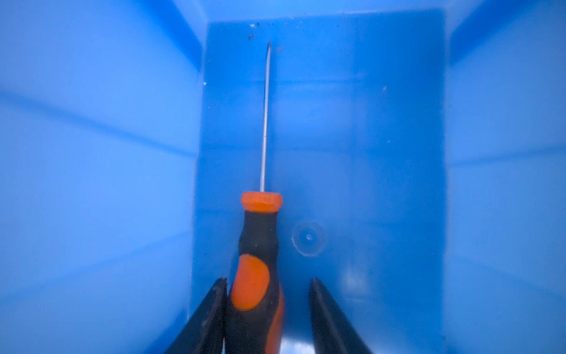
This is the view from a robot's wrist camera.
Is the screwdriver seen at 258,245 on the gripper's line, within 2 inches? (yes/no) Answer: yes
